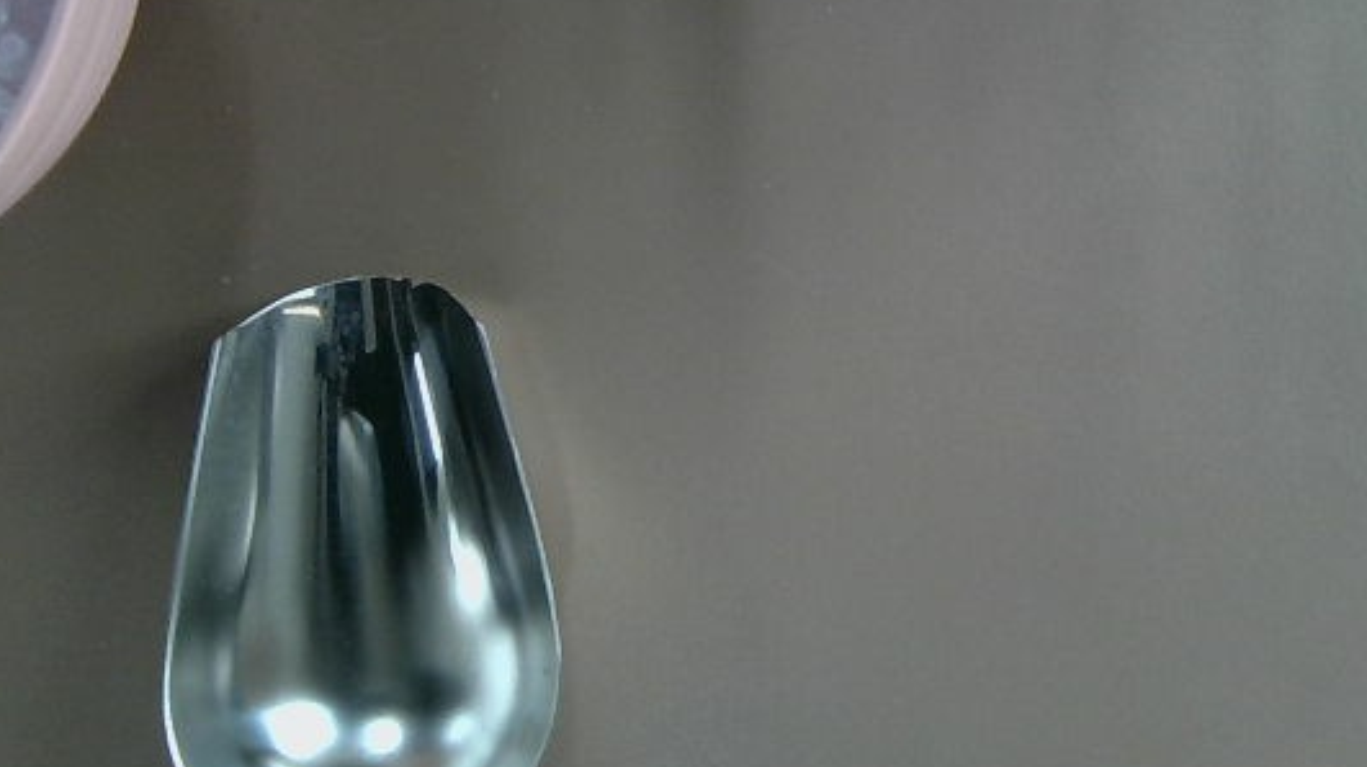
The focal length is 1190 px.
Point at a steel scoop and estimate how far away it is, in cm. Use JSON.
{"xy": [361, 562], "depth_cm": 30.1}
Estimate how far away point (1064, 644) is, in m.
0.338
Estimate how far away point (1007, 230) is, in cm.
33.4
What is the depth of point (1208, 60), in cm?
33.5
